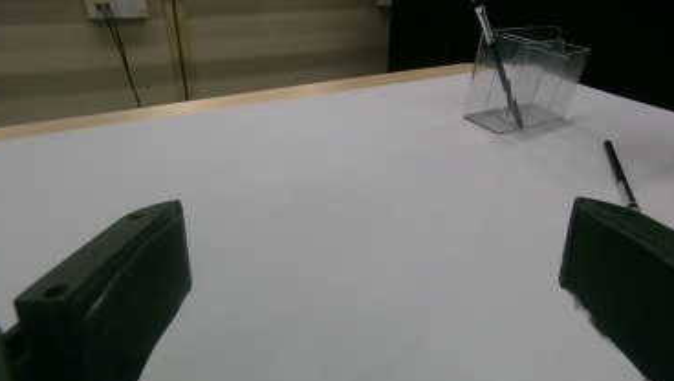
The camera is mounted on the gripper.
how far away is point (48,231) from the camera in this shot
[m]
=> 0.26 m.
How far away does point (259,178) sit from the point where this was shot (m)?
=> 0.33 m.
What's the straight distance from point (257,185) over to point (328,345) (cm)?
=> 16 cm.
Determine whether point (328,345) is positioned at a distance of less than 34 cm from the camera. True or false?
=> True.
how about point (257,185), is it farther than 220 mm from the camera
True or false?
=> True.
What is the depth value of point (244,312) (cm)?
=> 22 cm.
